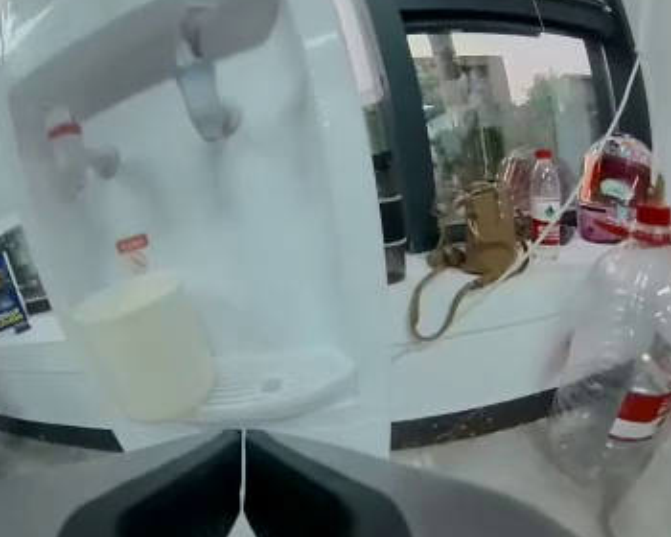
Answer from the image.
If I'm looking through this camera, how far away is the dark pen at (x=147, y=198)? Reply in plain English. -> I don't see the dark pen anywhere in the frame.
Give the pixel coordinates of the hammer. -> I can't answer that: there isn't a hammer in the photo.
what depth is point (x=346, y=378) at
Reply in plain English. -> Point (x=346, y=378) has a depth from the camera of 21.6 centimeters.
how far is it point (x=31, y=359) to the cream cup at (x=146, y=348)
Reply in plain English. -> The estimated distance from the cream cup at (x=146, y=348) to point (x=31, y=359) is 78.8 centimeters.
